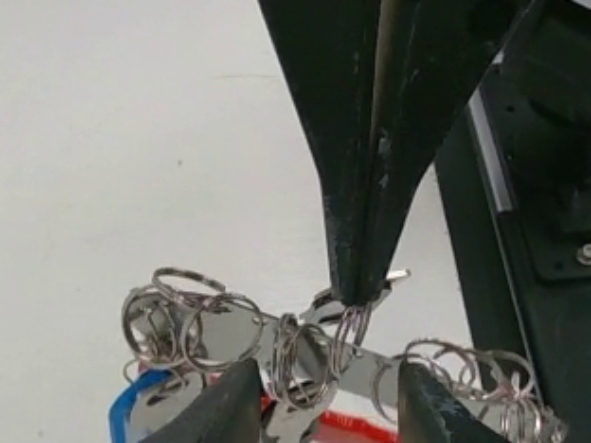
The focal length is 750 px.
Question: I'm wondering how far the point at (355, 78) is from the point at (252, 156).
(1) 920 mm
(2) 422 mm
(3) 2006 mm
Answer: 2

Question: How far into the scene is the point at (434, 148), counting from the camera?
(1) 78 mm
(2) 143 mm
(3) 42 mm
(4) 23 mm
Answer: 2

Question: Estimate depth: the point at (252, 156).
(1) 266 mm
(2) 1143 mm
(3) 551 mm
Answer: 3

